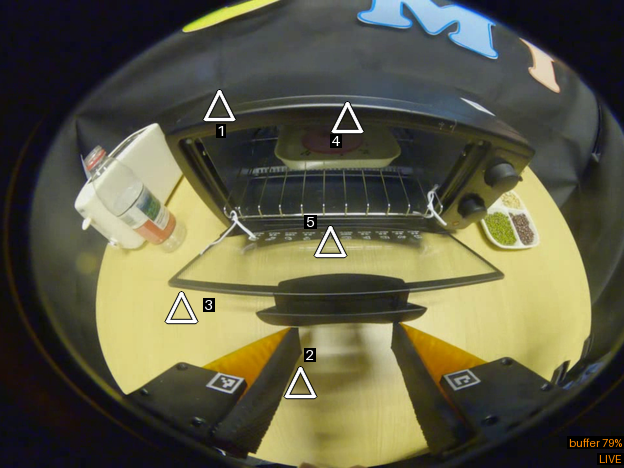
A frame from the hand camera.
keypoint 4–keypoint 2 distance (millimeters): 295
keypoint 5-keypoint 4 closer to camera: keypoint 4
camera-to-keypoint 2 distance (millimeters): 183
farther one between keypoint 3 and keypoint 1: keypoint 3
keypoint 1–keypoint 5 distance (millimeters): 225
